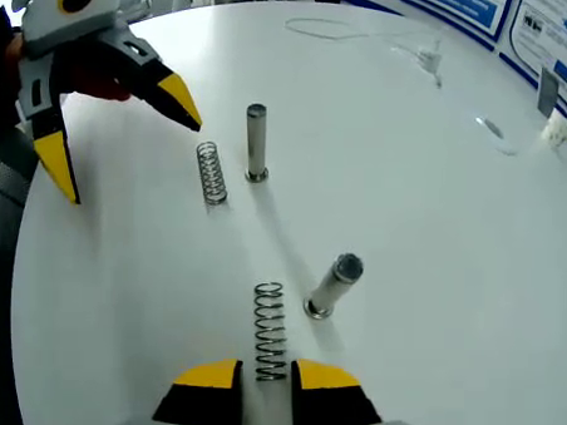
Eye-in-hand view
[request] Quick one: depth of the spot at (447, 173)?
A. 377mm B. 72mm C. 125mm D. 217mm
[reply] D
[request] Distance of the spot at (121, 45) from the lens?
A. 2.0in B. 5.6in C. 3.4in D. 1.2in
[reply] B
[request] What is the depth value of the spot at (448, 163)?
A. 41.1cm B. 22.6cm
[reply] B
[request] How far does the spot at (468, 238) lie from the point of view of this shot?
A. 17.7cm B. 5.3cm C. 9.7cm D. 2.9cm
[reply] A
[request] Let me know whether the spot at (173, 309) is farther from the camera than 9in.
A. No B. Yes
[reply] A
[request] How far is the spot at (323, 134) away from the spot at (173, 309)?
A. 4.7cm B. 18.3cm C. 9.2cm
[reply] B
